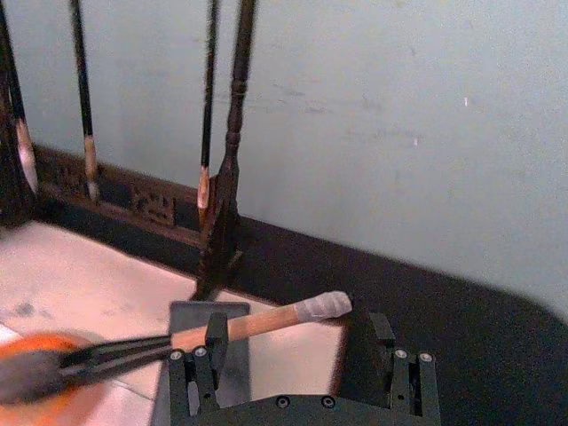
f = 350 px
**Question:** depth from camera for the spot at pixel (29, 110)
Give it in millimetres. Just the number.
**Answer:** 554

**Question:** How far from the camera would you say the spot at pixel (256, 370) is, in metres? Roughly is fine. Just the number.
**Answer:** 0.28

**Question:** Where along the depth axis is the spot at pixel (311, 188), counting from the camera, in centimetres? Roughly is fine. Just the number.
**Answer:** 46

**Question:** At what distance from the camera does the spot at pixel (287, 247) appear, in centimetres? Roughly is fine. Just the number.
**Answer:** 45

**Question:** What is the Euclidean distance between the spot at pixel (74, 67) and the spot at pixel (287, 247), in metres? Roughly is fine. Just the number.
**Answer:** 0.40

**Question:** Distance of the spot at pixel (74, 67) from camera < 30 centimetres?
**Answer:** no

